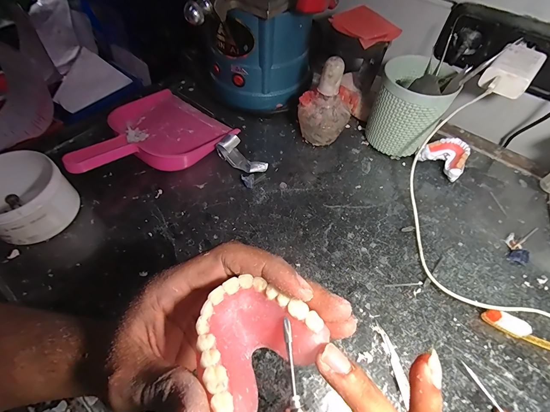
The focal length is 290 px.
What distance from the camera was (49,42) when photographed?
24.79 inches

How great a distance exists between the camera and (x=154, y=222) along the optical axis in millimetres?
350

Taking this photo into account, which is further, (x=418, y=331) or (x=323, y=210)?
(x=323, y=210)

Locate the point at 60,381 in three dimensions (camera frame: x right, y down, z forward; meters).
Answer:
(-0.140, 0.115, 0.186)

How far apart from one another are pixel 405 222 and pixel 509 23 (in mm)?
298

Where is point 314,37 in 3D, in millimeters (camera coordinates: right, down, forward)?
(77, -326, 553)

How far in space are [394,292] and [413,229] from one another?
3.50 inches

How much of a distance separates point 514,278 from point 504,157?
21.2cm

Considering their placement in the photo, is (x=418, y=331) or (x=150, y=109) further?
(x=150, y=109)

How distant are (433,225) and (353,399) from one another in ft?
0.986

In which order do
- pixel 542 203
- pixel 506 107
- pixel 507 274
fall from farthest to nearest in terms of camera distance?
pixel 506 107 > pixel 542 203 > pixel 507 274

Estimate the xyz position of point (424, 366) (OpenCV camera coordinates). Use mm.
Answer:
(63, 68, 121)

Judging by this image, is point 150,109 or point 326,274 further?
point 150,109

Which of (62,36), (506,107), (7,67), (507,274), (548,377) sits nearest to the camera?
(548,377)

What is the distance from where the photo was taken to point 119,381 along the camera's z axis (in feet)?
0.453

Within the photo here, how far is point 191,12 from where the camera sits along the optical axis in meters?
0.330

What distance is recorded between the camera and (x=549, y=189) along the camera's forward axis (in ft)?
1.234

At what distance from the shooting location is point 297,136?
0.450 m

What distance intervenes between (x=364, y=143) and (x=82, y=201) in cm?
40.2

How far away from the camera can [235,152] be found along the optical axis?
1.348 ft

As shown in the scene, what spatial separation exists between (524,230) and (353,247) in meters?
0.224

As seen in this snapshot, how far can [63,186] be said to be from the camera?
322 mm

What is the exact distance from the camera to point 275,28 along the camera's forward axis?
379 mm
